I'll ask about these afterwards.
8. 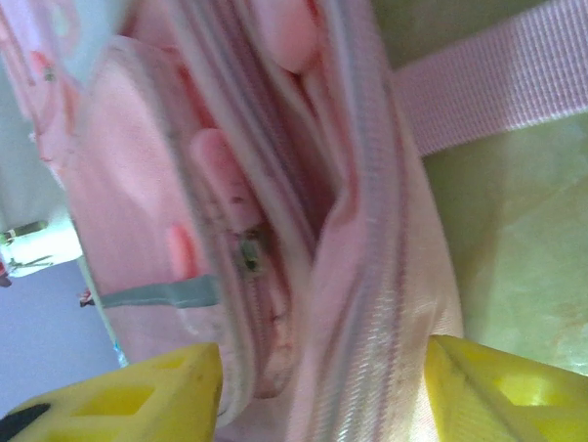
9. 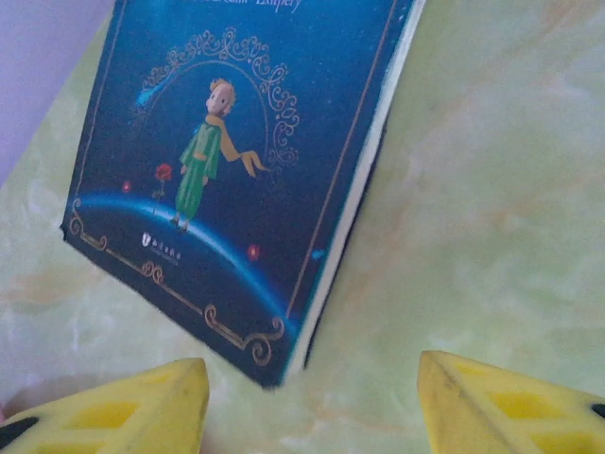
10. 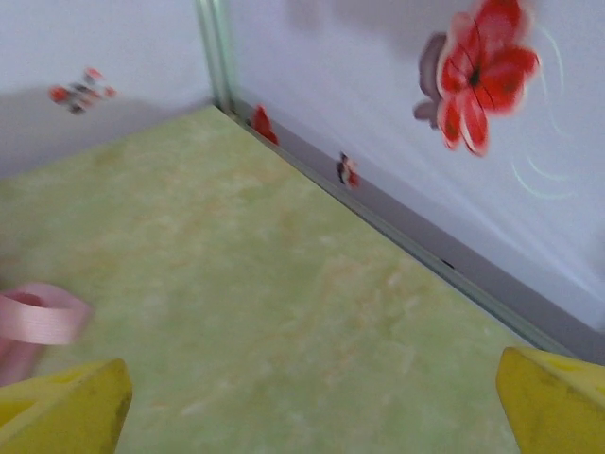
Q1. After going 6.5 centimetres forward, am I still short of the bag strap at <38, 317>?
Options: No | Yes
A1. Yes

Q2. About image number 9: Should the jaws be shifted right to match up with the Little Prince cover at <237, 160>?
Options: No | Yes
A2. No

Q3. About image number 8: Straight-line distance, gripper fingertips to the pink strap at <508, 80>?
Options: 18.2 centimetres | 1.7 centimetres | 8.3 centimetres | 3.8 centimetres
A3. 8.3 centimetres

